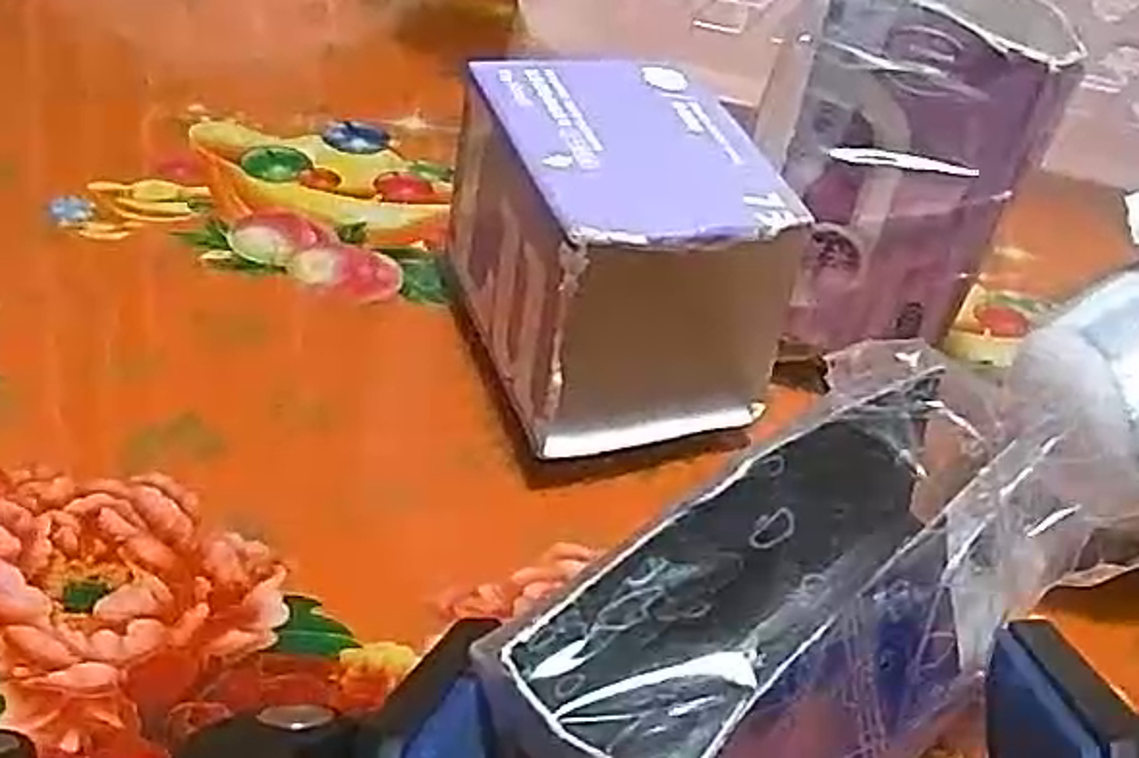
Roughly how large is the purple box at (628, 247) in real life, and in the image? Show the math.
Real size ≈ 6.3 cm
Edges: (609, 457), (645, 63)
Size in the image = √((645 - 609)² + (457 - 63)²) = 396 px
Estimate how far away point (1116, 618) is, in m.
0.209
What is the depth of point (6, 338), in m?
0.201
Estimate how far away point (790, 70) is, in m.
0.224
